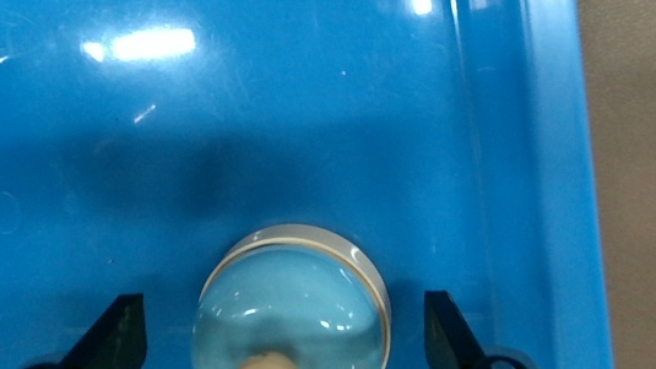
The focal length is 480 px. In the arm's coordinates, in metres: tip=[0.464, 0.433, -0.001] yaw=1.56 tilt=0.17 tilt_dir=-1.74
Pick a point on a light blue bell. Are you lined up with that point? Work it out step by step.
Light blue bell: pixel (292, 327)
Where the gripper would land: (284, 300)
Gap right in the picture ≈ 0.009 m
Gap up in the picture ≈ 0.005 m, after correcting for the viewing angle (in raw pixels, the point is below the landing spot)
Picture right, in the arm's axes = (cos(yaw), sin(yaw)) = (cos(1.56), sin(1.56)) = (0.011, 1.000)
Picture up, in the arm's axes = (-sin(yaw), cos(yaw)) = (-1.000, 0.011)
Move = gap right × picture right + gap up × picture up = 0.009 × (0.011, 1.000) + 0.005 × (-1.000, 0.011) = (-0.005, 0.009) m
Target = tip + move = (0.464, 0.433) + (-0.005, 0.009) = (0.459, 0.442) m
Distance to move = √((-0.005)² + 0.009²) = 0.010 m
Lined up (within 0.02 m)? 0.010 < 0.02, so yes
